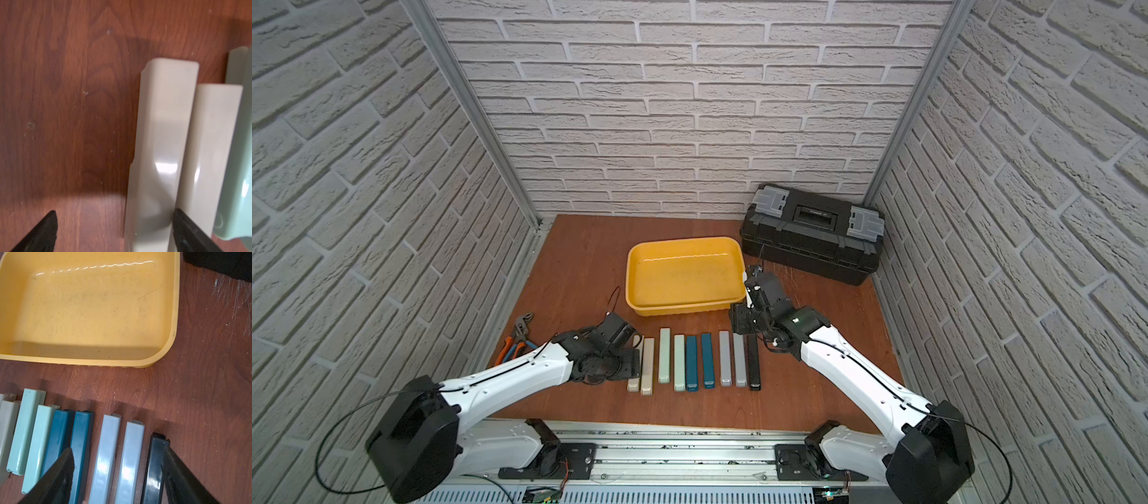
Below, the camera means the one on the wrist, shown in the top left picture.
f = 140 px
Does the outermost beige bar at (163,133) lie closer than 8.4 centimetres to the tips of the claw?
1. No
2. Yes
2.
